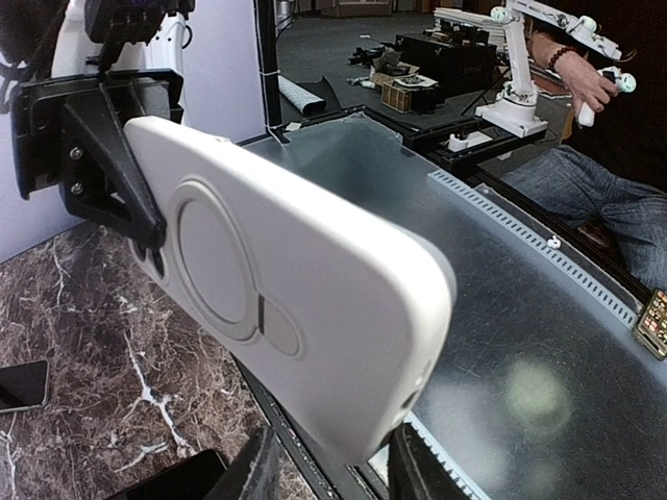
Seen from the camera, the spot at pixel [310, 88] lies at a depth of 126 in.
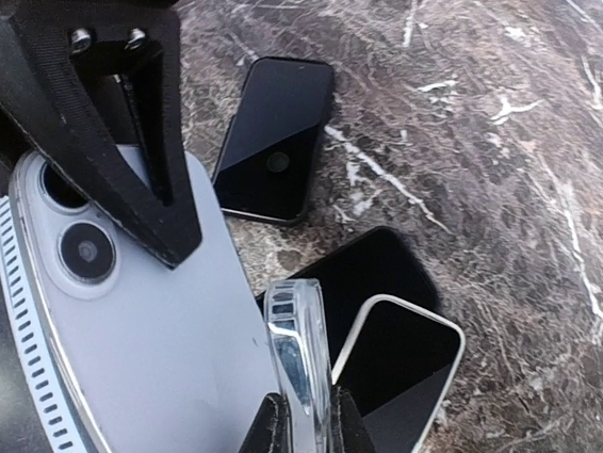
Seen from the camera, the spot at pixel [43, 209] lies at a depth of 3 in.
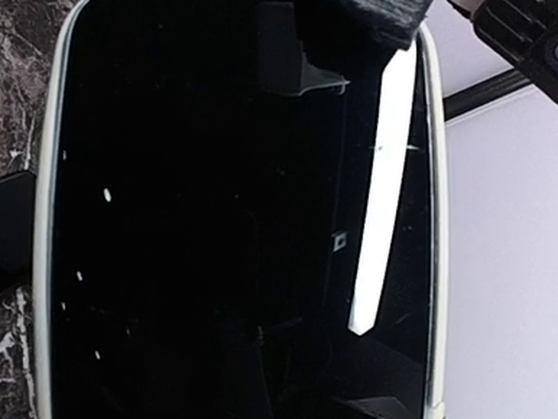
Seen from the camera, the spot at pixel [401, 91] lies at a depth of 4 in.
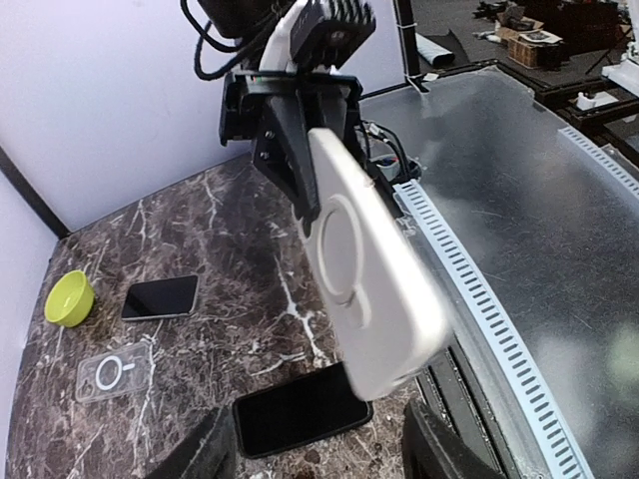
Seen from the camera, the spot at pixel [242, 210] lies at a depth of 23 in.
